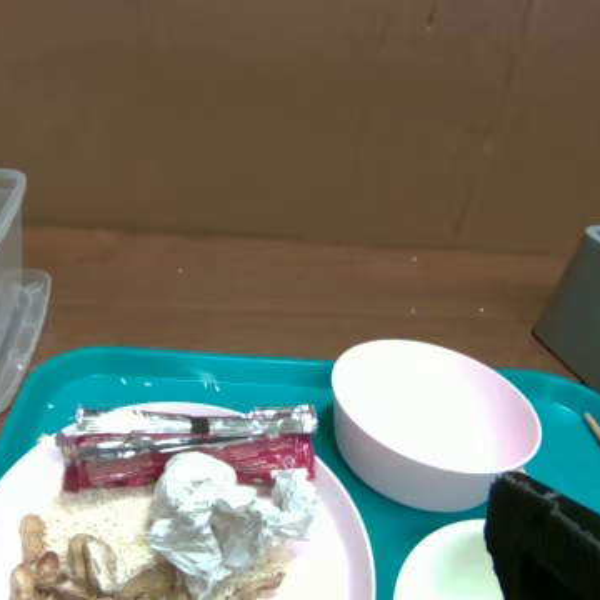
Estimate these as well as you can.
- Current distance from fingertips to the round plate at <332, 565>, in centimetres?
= 19.5
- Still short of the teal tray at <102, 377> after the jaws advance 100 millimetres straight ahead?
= yes
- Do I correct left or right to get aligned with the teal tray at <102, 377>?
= left
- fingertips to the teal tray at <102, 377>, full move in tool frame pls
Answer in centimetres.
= left: 9.0, down: 14.1, forward: 24.4
